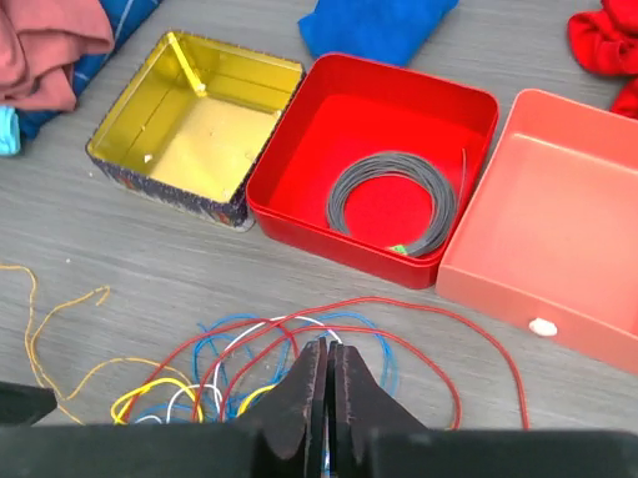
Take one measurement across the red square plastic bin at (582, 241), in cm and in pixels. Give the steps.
Actual size ≈ 20.3 cm
Edges: (554, 339), (619, 116)
Size in pixels = √((619 - 554)² + (339 - 116)²) = 232 px
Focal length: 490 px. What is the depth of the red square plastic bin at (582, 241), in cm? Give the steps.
Depth = focal length × actual size / size in pixels = 490 × 20.3 / 232 = 42.9 cm
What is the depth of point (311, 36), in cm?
52.6
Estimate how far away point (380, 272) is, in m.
0.435
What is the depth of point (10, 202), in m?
0.517
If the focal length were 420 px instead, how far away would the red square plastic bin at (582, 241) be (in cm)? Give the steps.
Depth = focal length × actual size / size in pixels = 420 × 20.3 / 232 = 36.8 cm
